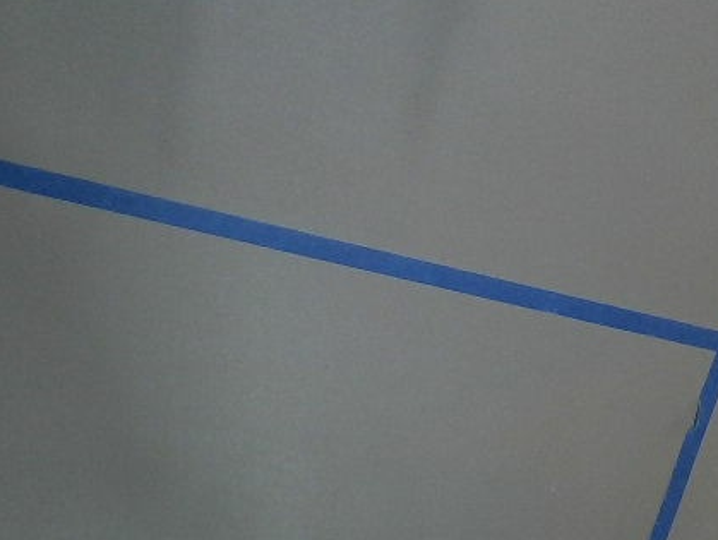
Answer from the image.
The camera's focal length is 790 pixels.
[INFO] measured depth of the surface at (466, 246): 346 mm
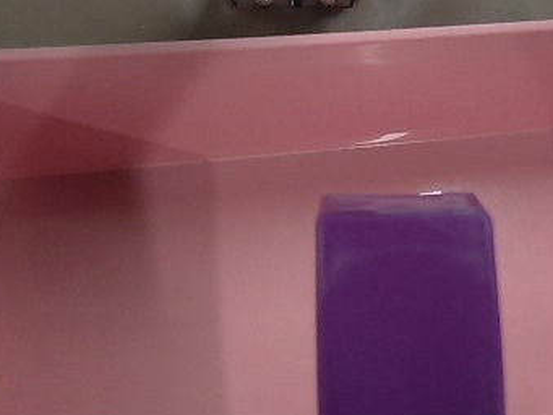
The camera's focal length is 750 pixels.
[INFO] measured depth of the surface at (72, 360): 330 mm
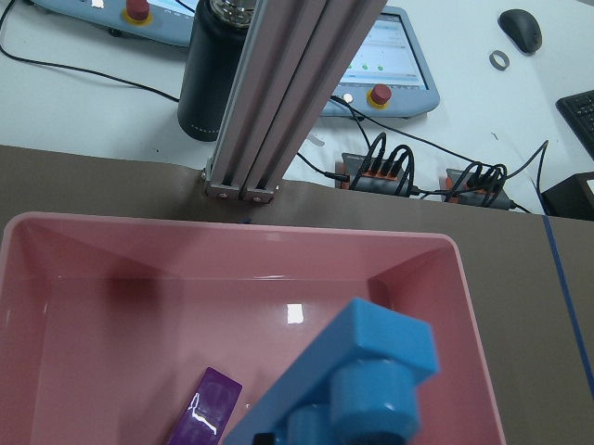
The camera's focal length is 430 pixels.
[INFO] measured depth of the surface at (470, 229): 510 mm
